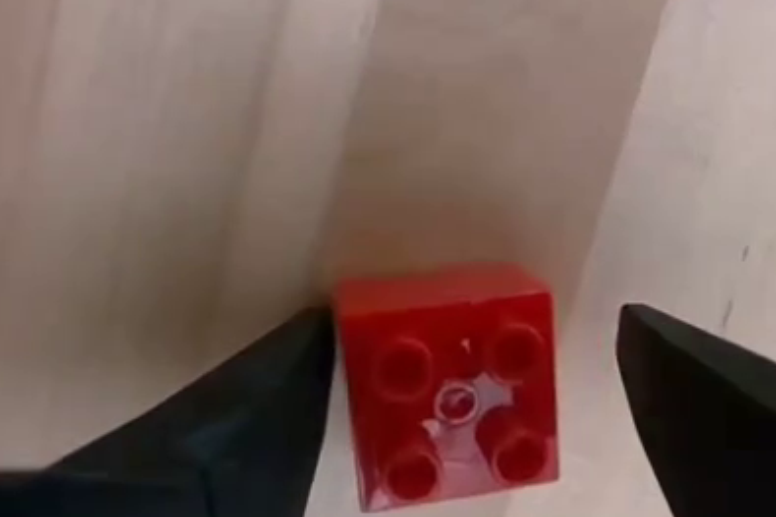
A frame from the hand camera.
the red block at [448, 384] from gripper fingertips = 1.5 centimetres
